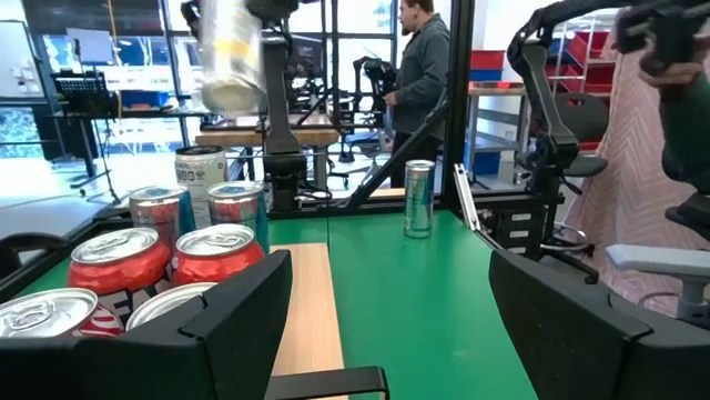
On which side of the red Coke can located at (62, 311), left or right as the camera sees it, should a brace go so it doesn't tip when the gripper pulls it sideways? right
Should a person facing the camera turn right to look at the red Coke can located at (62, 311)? yes
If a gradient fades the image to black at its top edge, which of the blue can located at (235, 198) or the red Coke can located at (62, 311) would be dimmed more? the blue can
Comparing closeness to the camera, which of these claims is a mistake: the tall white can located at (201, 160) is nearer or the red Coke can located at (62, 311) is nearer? the tall white can is nearer
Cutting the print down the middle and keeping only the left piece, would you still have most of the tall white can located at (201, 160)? yes
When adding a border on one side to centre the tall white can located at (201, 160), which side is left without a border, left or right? right
